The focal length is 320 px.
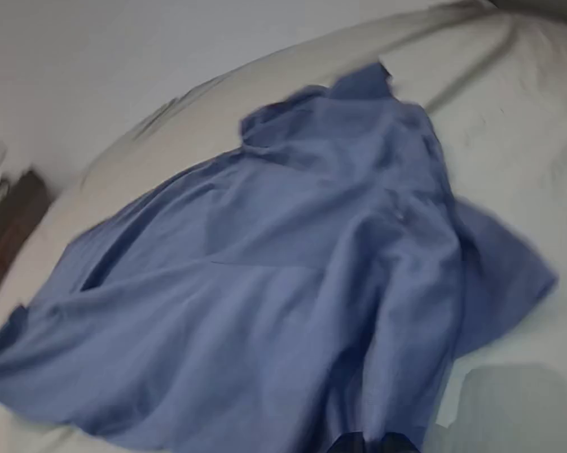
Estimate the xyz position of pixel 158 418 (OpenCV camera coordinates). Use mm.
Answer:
(-89, 115, 176)

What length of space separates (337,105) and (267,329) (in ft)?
0.846

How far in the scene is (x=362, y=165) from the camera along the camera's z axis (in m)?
0.248

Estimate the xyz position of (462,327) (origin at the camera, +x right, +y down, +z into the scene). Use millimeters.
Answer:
(84, 46, 129)

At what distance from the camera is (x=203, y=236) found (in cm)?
28.8

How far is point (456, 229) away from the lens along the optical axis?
167 millimetres

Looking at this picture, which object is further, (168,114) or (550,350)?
(168,114)

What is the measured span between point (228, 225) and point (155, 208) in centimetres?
15.9

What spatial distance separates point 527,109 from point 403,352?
0.276 meters

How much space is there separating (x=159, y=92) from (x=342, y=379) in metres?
1.433

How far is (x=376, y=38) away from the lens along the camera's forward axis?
68.6 cm

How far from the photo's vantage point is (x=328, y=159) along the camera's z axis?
27.6cm

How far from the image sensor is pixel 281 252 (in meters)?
0.221

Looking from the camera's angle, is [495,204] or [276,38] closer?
[495,204]

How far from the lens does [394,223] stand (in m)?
0.186

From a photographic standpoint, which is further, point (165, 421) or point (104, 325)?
point (104, 325)

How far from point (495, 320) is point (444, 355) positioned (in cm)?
3.2

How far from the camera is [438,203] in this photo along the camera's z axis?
0.185m

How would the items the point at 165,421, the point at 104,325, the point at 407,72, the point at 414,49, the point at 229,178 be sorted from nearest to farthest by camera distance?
the point at 165,421 → the point at 104,325 → the point at 229,178 → the point at 407,72 → the point at 414,49

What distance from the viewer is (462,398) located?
0.359 feet

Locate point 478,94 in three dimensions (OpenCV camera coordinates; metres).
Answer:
(0.197, -0.156, 0.291)

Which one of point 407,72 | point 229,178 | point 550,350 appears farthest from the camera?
point 407,72

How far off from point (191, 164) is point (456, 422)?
48.1 cm
